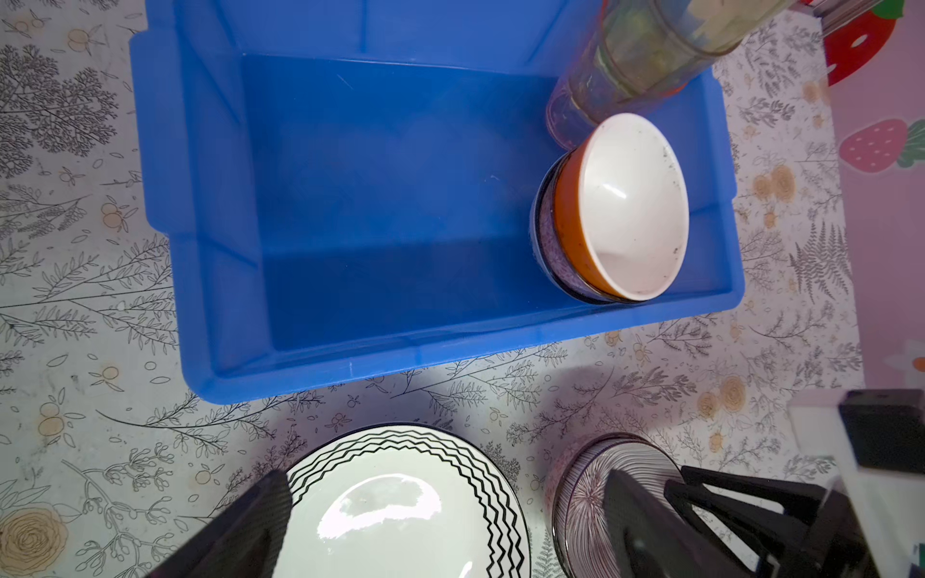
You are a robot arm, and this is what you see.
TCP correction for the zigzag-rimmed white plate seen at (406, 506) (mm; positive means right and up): [-32, -158]
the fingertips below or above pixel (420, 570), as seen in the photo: above
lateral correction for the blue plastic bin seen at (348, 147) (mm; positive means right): -79
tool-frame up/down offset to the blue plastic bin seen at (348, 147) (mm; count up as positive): 75
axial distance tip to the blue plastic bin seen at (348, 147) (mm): 228
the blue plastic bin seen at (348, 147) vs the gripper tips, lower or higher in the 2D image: higher
